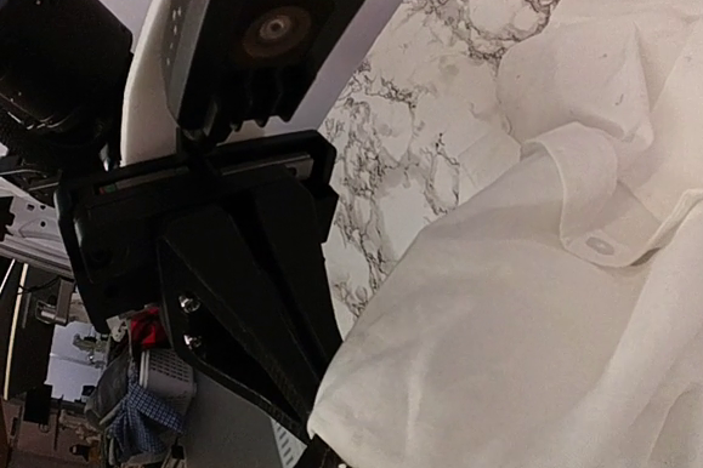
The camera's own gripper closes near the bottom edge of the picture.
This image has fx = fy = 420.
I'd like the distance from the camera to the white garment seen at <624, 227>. 16.9 cm or so.
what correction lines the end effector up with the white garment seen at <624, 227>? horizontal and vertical 11.1 cm right and 1.7 cm up should do it.
